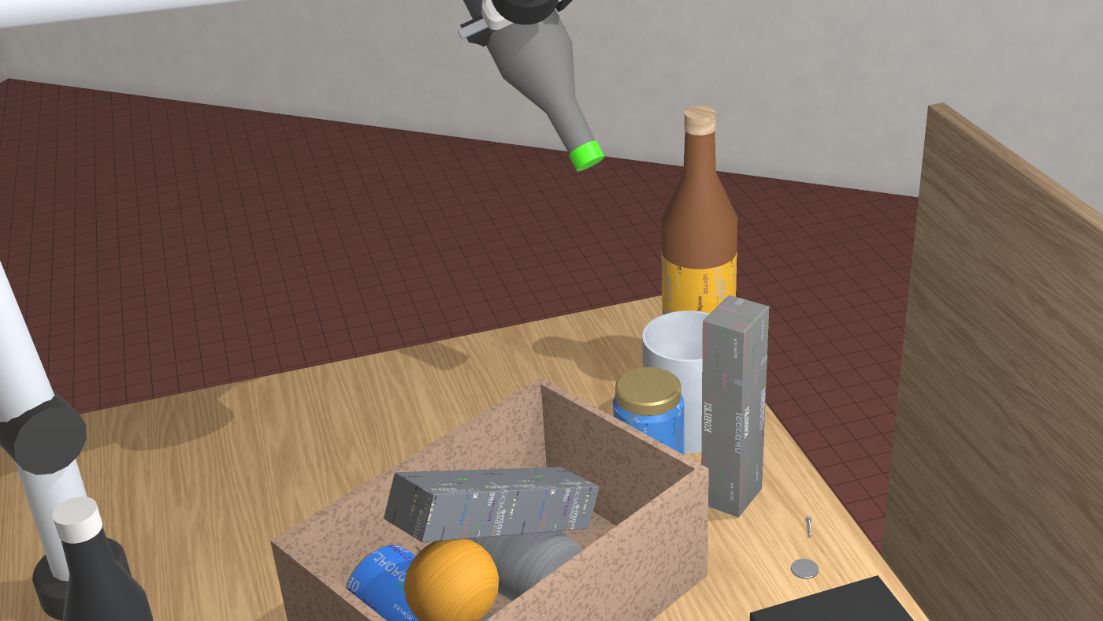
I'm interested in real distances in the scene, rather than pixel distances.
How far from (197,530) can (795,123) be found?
2436 millimetres

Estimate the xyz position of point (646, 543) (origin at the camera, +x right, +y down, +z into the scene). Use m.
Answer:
(0.077, 0.188, 1.090)

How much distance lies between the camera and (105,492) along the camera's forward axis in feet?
4.345

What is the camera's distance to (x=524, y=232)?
3330 millimetres

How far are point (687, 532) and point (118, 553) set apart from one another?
50.2 centimetres

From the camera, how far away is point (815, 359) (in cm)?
280.1

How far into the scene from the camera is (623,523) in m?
1.066

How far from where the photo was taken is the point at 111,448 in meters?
1.385

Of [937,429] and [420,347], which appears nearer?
[420,347]

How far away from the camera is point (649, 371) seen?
127.4 cm

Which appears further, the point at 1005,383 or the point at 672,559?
the point at 1005,383

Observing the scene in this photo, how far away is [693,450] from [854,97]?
7.140ft

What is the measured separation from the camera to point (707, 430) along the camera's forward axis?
1.213 meters

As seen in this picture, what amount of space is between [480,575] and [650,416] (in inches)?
11.64

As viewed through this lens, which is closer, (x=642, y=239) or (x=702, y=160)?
(x=702, y=160)

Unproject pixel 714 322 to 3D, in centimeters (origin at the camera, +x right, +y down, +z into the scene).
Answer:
(13.9, 1.0, 115.0)

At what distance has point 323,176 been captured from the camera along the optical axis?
365.6cm
